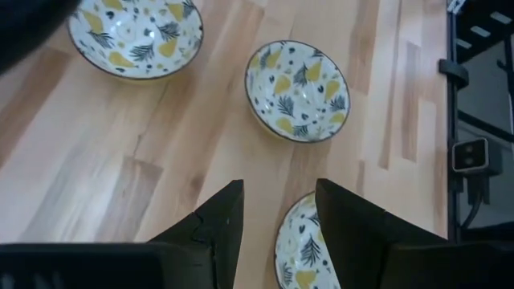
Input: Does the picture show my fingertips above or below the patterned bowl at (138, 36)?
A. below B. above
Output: A.
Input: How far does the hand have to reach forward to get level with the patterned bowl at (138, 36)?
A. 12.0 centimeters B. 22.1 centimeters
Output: B.
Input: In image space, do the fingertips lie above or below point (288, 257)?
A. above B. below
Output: A.
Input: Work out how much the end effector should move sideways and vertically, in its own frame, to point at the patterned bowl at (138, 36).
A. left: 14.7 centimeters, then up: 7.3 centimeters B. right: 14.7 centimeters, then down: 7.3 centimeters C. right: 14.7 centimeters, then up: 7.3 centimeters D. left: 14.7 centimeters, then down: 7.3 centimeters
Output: A.
